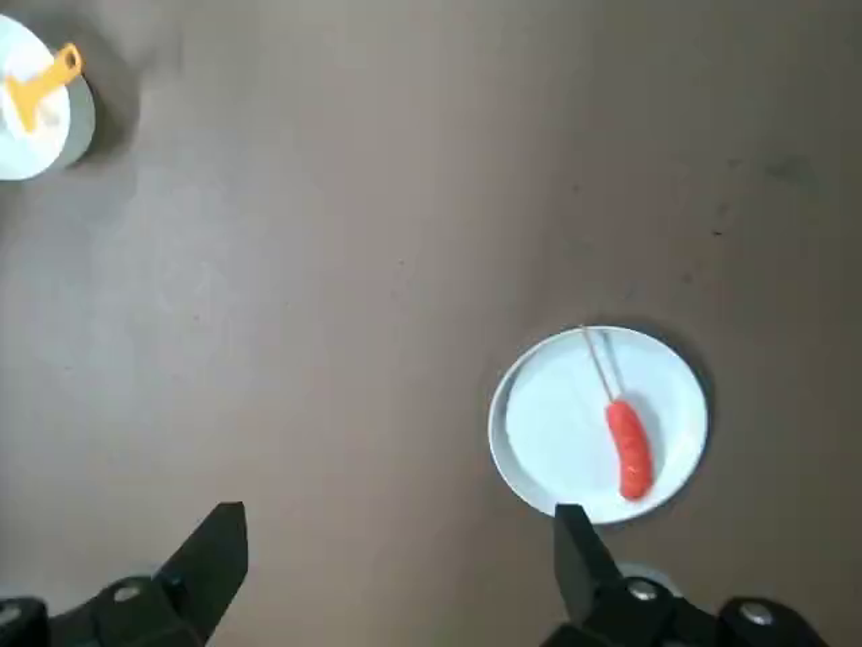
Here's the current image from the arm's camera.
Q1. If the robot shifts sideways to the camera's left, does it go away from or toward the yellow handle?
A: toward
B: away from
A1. A: toward

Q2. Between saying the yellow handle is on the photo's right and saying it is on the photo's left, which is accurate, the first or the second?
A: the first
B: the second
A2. B: the second

